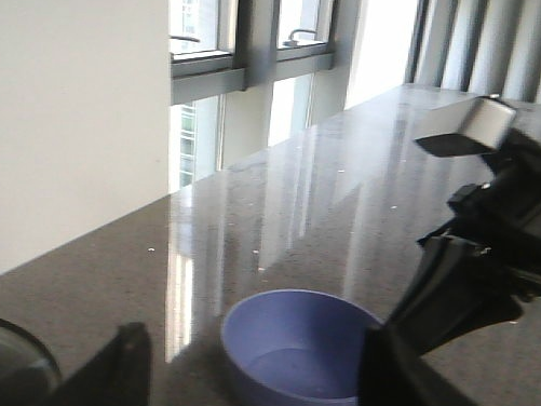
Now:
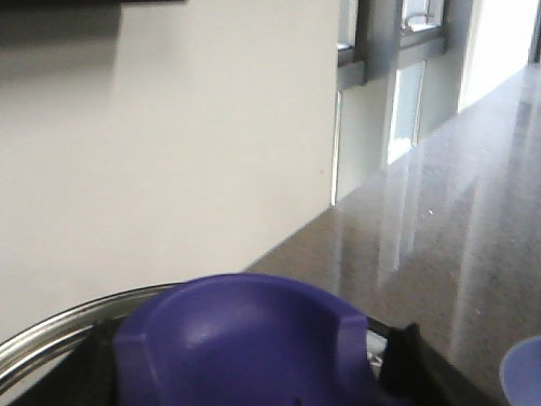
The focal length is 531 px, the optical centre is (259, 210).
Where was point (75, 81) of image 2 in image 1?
out of view
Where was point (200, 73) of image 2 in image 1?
[0, 61]
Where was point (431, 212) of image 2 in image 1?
[259, 205]
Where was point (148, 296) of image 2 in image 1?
out of view
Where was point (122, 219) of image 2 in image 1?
out of view
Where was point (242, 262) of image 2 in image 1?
[60, 242]
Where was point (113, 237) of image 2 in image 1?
out of view
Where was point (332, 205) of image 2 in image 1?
[170, 196]
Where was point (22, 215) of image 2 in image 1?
out of view
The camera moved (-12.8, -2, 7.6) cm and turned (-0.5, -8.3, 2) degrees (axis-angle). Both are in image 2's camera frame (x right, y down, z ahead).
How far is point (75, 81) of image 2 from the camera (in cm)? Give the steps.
Same point in image 1: out of view, so can't triangulate
Depth by eye: about 38.1 cm
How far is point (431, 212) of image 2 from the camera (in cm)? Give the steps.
Same point in image 1: (259, 205)
Lens distortion: small
With the camera's turn undone = (259, 205) rotated by (0.5, 8.3, -2) degrees = (336, 199)
Parallax in x = 336 - 431 = -95 px
Pixels from centre = 336 - 259 = 77 px
Depth = (focal length * move right - pixels from centre * move ahead) / parallax = (531 * (-12.8) - 77 * 7.6) / (-95) = (-6796.8 - 585.2) / (-95) = -7382 / (-95) = 77.7 cm
